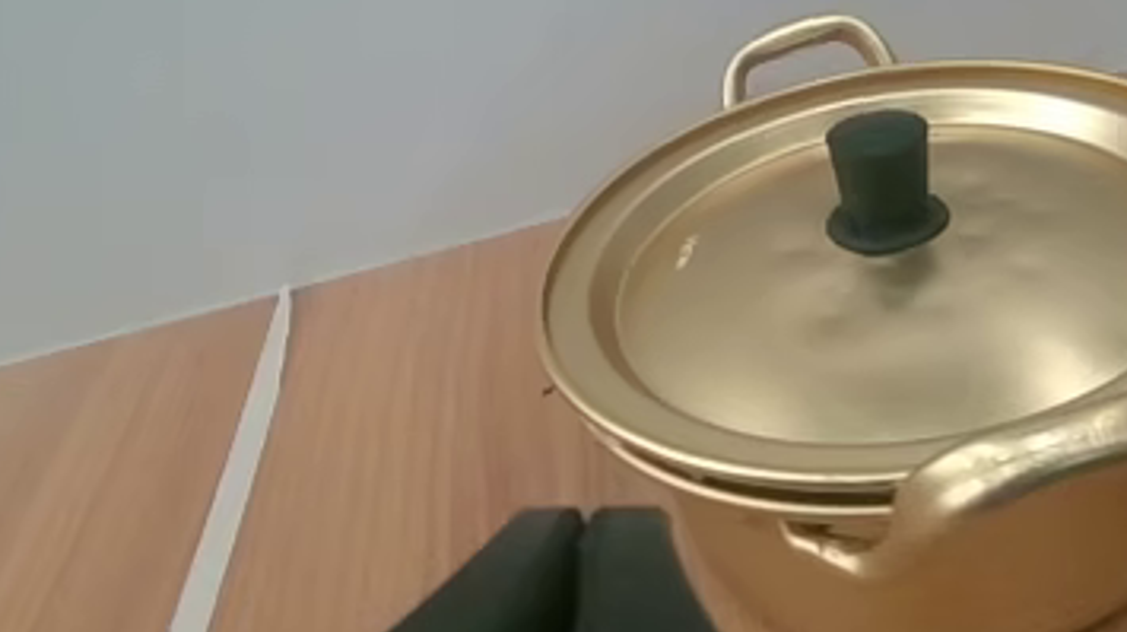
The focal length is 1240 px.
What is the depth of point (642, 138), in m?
0.49
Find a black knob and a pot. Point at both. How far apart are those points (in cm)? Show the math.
Black knob: at (890, 214), depth ≈ 27.7 cm
Pot: at (919, 325), depth ≈ 25.8 cm
Gap in the image plane ≈ 2.5 cm
Depth gap = 27.7 - 25.8 = 1.9 cm
Straight-line distance = √(gap in the image plane² + depth gap²) = √(2.5² + 1.9²) = 3.1 cm
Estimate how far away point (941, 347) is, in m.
0.25
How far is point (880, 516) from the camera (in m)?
0.22
